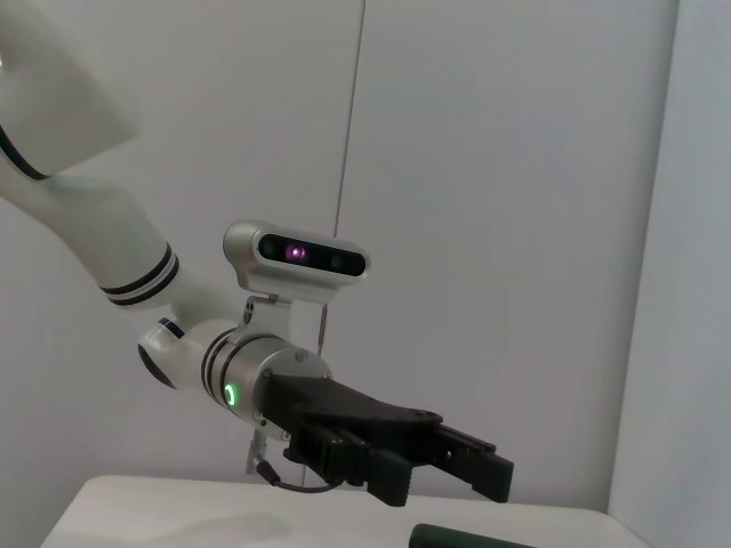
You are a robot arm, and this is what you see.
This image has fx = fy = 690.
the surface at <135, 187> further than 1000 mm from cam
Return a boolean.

false

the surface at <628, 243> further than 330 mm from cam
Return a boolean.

true

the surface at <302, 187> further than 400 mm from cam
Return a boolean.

true

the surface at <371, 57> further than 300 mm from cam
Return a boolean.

true

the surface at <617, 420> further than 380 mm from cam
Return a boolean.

true

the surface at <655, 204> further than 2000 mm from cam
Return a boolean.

false

